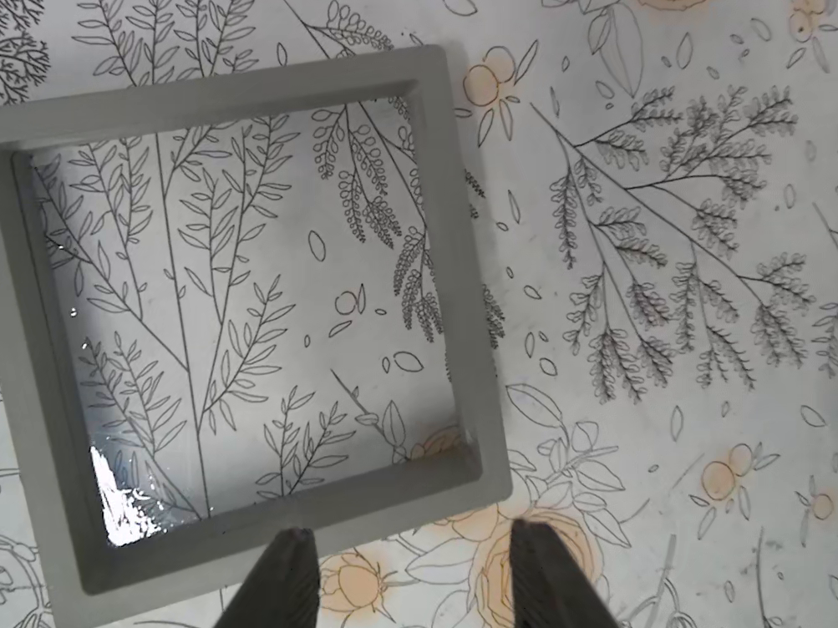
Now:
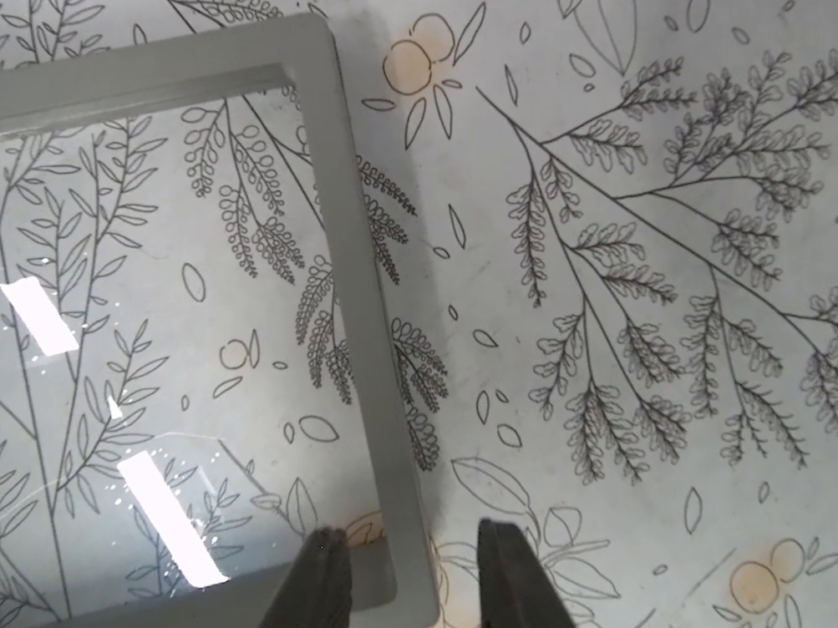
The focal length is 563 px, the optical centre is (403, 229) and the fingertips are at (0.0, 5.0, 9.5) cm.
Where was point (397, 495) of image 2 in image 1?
[478, 408]
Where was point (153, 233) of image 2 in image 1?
[286, 206]
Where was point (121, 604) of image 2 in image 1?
[251, 504]
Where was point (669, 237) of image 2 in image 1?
[663, 218]
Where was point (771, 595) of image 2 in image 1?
[730, 485]
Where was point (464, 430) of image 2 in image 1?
[515, 362]
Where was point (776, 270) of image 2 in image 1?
[735, 244]
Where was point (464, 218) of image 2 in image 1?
[519, 200]
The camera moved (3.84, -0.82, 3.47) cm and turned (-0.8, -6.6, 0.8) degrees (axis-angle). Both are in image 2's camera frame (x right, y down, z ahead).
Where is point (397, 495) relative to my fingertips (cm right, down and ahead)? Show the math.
Same point in image 1: (478, 408)
Lens distortion: small
Corrected for the turn = (478, 408) rotated by (0.8, 6.6, -0.8) degrees = (547, 402)
Disparity in x = 547 − 397 = 150 px
Pixels from centre = 547 − 403 = 144 px
Depth = (focal length × move right − pixels from centre × move ahead) ÷ disparity = (563 × 3.84 − 144 × 3.47) ÷ 150 = (2161.92 − 499.68) ÷ 150 = 1662.24 ÷ 150 = 11.1 cm
Right of the camera ≈ -0.1 cm
Down from the camera ≈ 4.9 cm
Offset = (right, down, depth) − fingertips = (-0.1, 4.9, 11.1) − (0.0, 5.0, 9.5) = (-0.1, -0.1, 1.6) cm
If I closed now, would that point be between the fingertips? maybe
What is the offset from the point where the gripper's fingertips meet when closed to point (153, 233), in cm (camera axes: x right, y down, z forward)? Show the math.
Same point in image 1: (286, 206)
Lens distortion: small
Corrected for the turn = (286, 206) rotated by (0.8, 6.6, -0.8) degrees = (352, 200)
Disparity in x = 352 − 153 = 199 px
Pixels from centre = 352 − 403 = -51 px
Depth = (focal length × move right − pixels from centre × move ahead) ÷ disparity = (563 × 3.84 − (-51) × 3.47) ÷ 199 = (2161.92 − (-176.97)) ÷ 199 = 2338.89 ÷ 199 = 11.8 cm
Right of the camera = (x − centre x) × depth ÷ focal length = (153 − 403) × 11.8 ÷ 563 = -5.2 cm
Down from the camera = (y − centre y) × depth ÷ focal length = (233 − 229) × 11.8 ÷ 563 = 0.1 cm
Offset = (right, down, depth) − fingertips = (-5.2, 0.1, 11.8) − (0.0, 5.0, 9.5) = (-5.2, -4.9, 2.3) cm
If I closed now, would that point be between the fingertips? no
